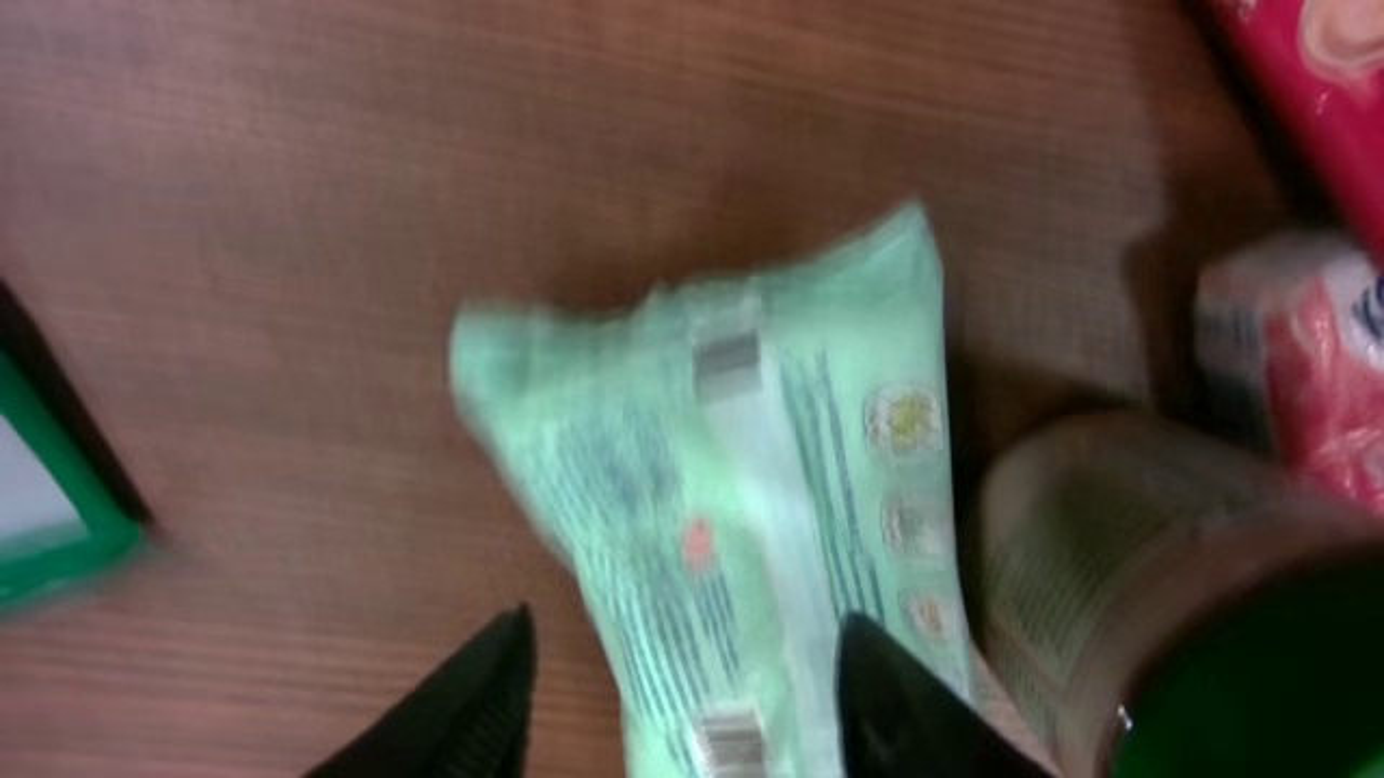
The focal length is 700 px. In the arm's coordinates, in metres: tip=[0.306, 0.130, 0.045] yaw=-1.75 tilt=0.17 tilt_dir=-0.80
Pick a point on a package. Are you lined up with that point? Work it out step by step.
Package: at (714, 428)
Where the gripper would land: (668, 534)
Gap right in the picture ≈ 0.008 m
Gap up in the picture ≈ 0.020 m
Picture right, in the arm's axes = (cos(yaw), sin(yaw)) = (cos(-1.75), sin(-1.75)) = (-0.178, -0.984)
Picture up, in the arm's axes = (-sin(yaw), cos(yaw)) = (0.984, -0.178)
Move = gap right × picture right + gap up × picture up = 0.008 × (-0.178, -0.984) + 0.020 × (0.984, -0.178) = (0.018, -0.011) m
Goal = tip + move = (0.306, 0.130) + (0.018, -0.011) = (0.324, 0.119) m
Distance to move = √(0.018² + (-0.011)²) = 0.021 m
Lined up (within 0.02 m)? 0.021 ≥ 0.02, so no
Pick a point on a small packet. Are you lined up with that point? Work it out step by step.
Small packet: at (1289, 299)
Where the gripper would land: (668, 534)
Gap right in the picture ≈ 0.117 m
Gap up in the picture ≈ 0.039 m
Picture right, in the arm's axes = (cos(yaw), sin(yaw)) = (cos(-1.75), sin(-1.75)) = (-0.178, -0.984)
Picture up, in the arm's axes = (-sin(yaw), cos(yaw)) = (0.984, -0.178)
Move = gap right × picture right + gap up × picture up = 0.117 × (-0.178, -0.984) + 0.039 × (0.984, -0.178) = (0.018, -0.122) m
Goal = tip + move = (0.306, 0.130) + (0.018, -0.122) = (0.324, 0.008) m
Distance to move = √(0.018² + (-0.122)²) = 0.123 m
Lined up (within 0.02 m)? 0.123 ≥ 0.02, so no
